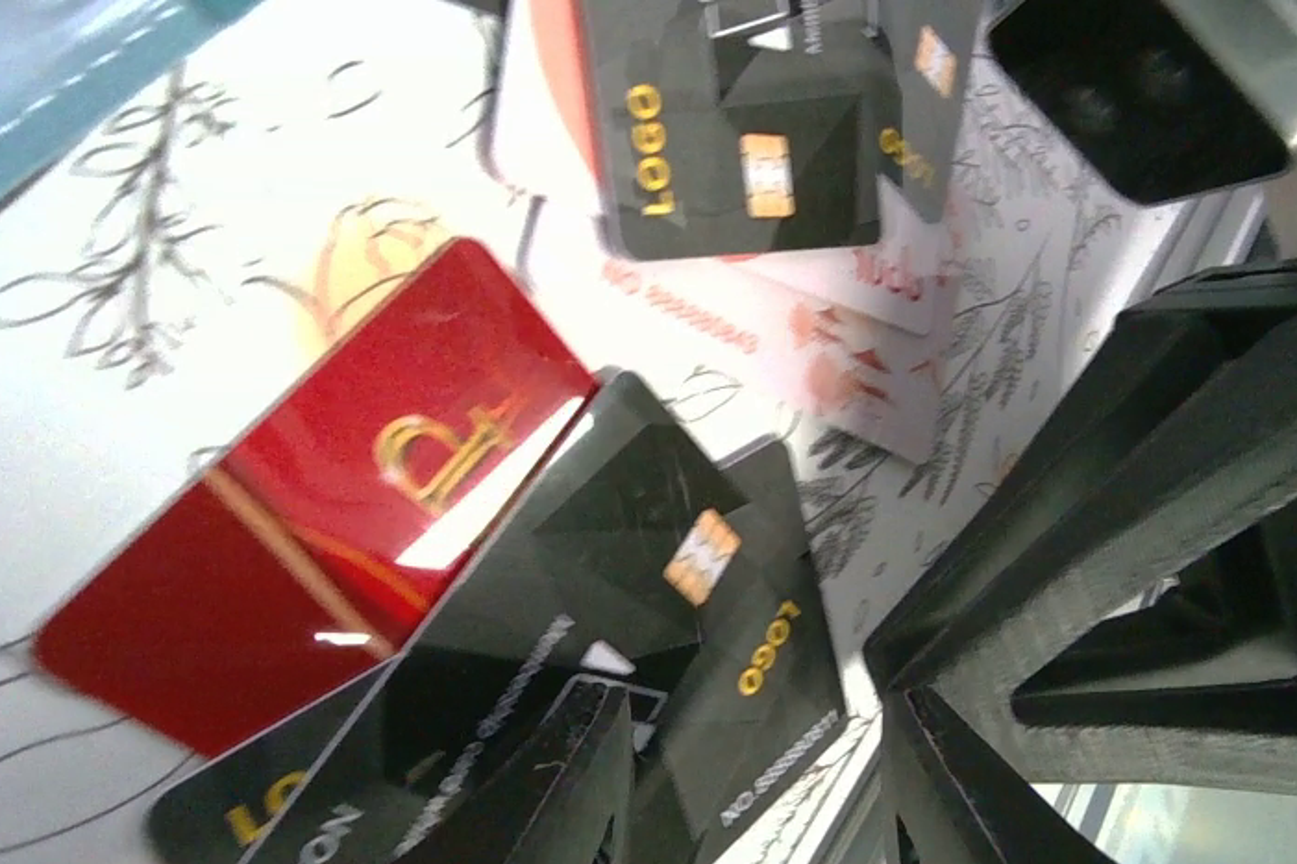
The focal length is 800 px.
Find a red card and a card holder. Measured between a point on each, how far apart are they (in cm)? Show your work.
Red card: pixel (276, 583), depth ≈ 7.4 cm
Card holder: pixel (58, 56), depth ≈ 6.1 cm
Difference in the image plane ≈ 4.4 cm
Depth difference = 7.4 - 6.1 = 1.3 cm
Total distance = √(difference in the image plane² + depth difference²) = √(4.4² + 1.3²) = 4.6 cm
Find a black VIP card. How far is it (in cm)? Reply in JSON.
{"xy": [744, 91], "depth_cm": 10.8}
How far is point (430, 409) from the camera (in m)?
0.08
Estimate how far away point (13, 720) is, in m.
0.06
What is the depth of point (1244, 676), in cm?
12.1
